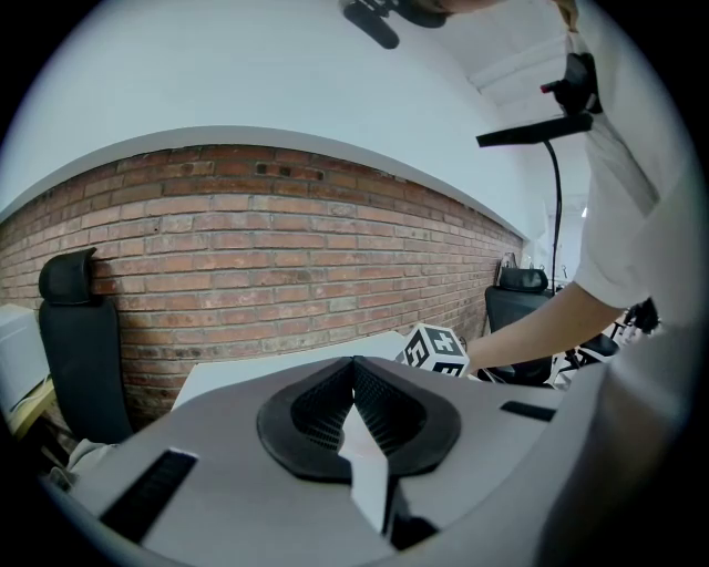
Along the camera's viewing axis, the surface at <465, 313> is 1.10 m out.
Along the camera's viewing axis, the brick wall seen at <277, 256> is 0.51 m out.
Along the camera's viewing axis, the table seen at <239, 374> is 0.42 m out.
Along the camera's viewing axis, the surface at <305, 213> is 0.53 m out.
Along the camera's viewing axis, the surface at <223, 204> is 0.41 m out.
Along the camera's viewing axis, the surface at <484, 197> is 0.81 m out.
